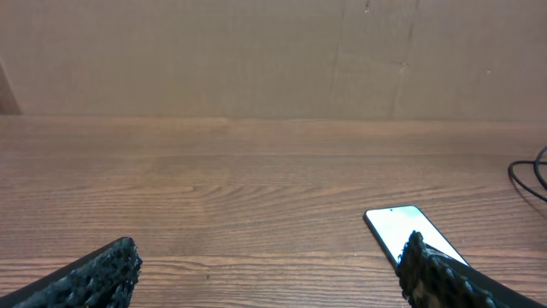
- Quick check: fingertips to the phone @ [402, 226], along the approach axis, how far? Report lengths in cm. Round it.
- That'd be 19 centimeters.
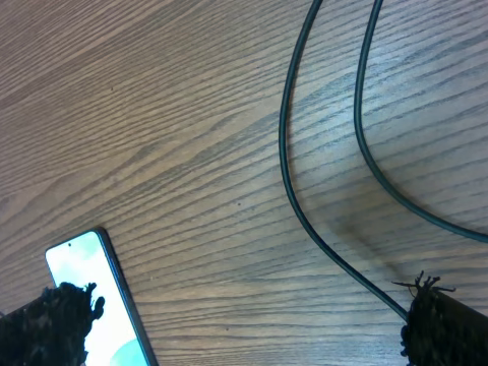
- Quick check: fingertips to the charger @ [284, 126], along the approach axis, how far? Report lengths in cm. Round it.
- That'd be 15 centimeters.
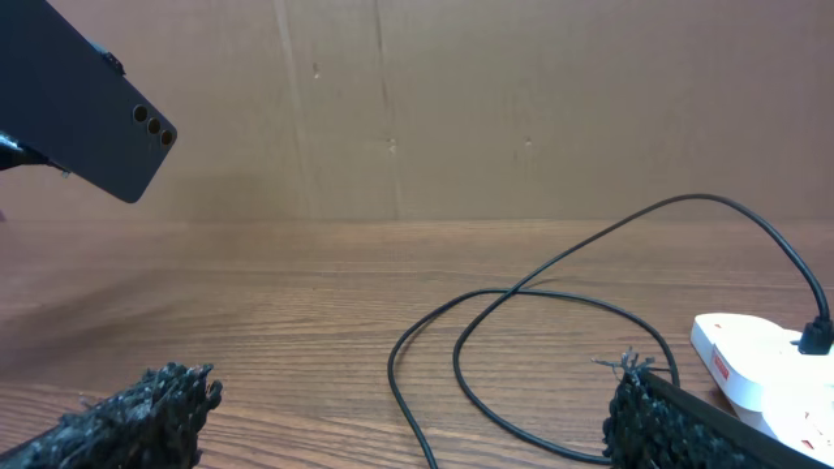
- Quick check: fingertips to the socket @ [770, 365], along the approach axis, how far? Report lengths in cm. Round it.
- That'd be 13 centimeters.
